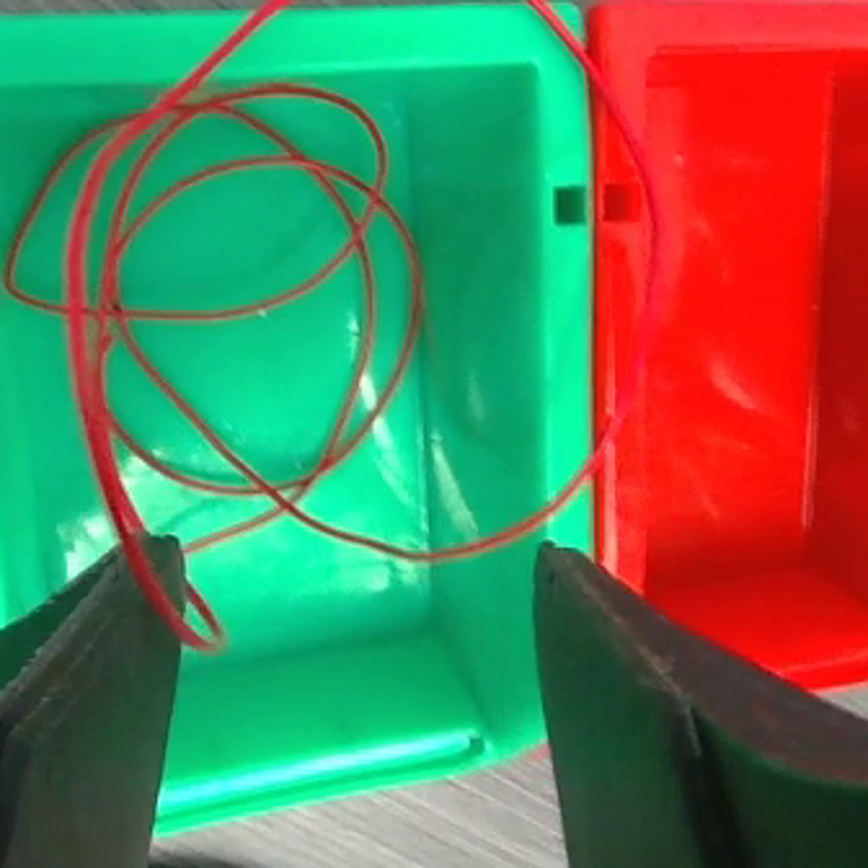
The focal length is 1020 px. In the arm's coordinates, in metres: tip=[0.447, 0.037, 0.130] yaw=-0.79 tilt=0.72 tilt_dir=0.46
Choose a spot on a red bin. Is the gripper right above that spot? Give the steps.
Red bin: pixel (838, 468)
Spot straight below the gripper: (242, 420)
Gap right in the picture ≈ 0.170 m
Gap up in the picture ≈ -0.020 m
Picture right, in the arm's axes = (cos(yaw), sin(yaw)) = (cos(-0.79), sin(-0.79)) = (0.704, -0.710)
Picture up, in the arm's axes = (-sin(yaw), cos(yaw)) = (0.710, 0.704)
Move = gap right * picture right + gap up * picture up = 0.170 * (0.704, -0.710) + (-0.020) * (0.710, 0.704) = (0.105, -0.135) m
Target = tip + move = (0.447, 0.037) + (0.105, -0.135) = (0.552, -0.098) m
Length of the move = sqrt(0.105^2 + (-0.135)^2) = 0.171 m
Lined up (within 0.02 m)? 0.171 >= 0.02, so no
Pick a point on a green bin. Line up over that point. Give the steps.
Green bin: pixel (373, 672)
Spot straight below the gripper: (242, 420)
Gap right in the picture ≈ 0.031 m
Gap up in the picture ≈ -0.067 m
Picture right, in the arm's axes = (cos(yaw), sin(yaw)) = (cos(-0.79), sin(-0.79)) = (0.704, -0.710)
Picture up, in the arm's axes = (-sin(yaw), cos(yaw)) = (0.710, 0.704)
Move = gap right * picture right + gap up * picture up = 0.031 * (0.704, -0.710) + (-0.067) * (0.710, 0.704) = (-0.026, -0.069) m
Target = tip + move = (0.447, 0.037) + (-0.026, -0.069) = (0.421, -0.032) m
Length of the move = sqrt((-0.026)^2 + (-0.069)^2) = 0.074 m
Lined up before the move (within 0.02 m)? 0.074 >= 0.02, so no
